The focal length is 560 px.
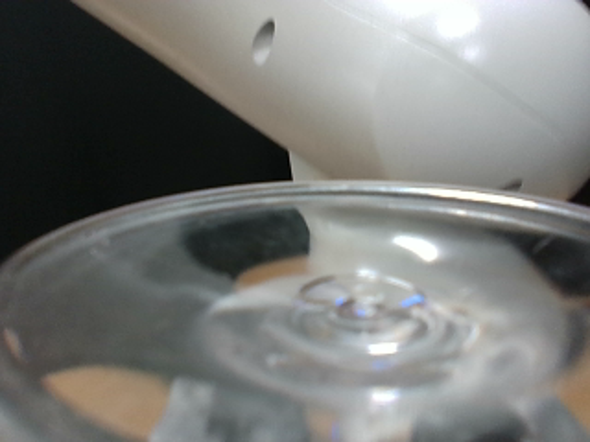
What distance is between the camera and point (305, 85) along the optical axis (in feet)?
0.741

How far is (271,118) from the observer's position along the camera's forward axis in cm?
24.8

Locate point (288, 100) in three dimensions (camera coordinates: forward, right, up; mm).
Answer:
(234, -7, 50)

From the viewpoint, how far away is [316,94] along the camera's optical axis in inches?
8.84

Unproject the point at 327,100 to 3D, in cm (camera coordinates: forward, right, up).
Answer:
(22.2, 0.9, 4.7)

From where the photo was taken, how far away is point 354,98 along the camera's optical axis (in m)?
0.216

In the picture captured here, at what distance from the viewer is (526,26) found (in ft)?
0.637

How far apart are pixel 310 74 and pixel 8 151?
45.2 centimetres

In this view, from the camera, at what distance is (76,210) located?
1.878 ft

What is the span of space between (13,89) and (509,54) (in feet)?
1.645

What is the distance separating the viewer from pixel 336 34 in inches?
8.42

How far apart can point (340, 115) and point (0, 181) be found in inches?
18.70

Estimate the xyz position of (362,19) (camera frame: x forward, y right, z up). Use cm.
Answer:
(20.8, 2.1, 7.4)

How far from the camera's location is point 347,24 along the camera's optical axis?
0.693 ft

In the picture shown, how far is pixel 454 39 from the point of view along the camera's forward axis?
0.197m
